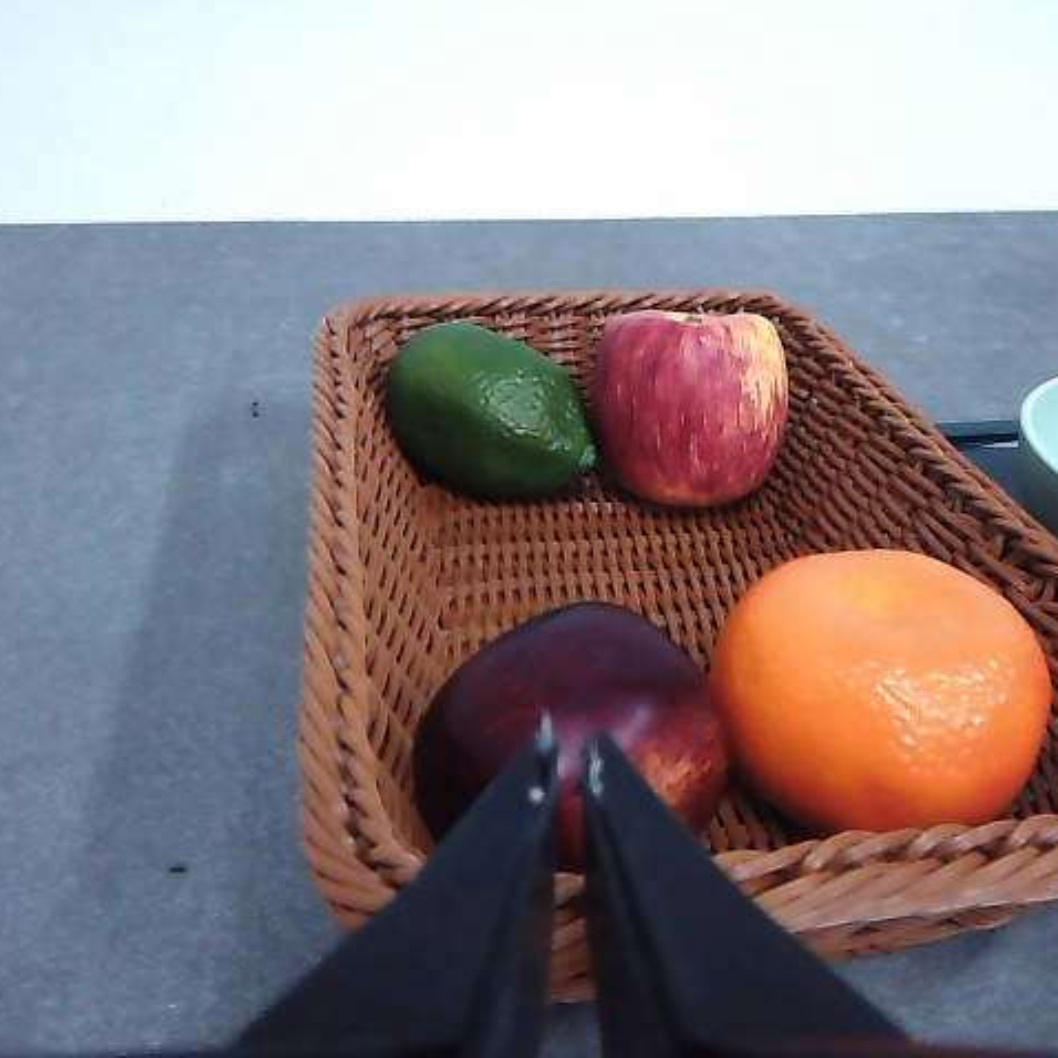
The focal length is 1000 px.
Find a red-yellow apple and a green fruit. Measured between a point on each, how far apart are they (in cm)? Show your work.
Red-yellow apple: pixel (689, 408), depth ≈ 33.5 cm
Green fruit: pixel (483, 412), depth ≈ 34.5 cm
Gap across the image ≈ 7.0 cm
Depth gap = 34.5 - 33.5 = 1.0 cm
Total distance = sqrt(gap across the image^2 + depth gap^2) = sqrt(7.0^2 + 1.0^2) = 7.1 cm
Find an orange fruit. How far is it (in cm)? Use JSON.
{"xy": [879, 687], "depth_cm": 21.3}
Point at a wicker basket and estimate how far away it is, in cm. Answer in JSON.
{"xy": [361, 636], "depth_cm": 22.5}
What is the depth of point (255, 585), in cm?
34.3
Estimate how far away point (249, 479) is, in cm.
40.0
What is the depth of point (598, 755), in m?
0.118
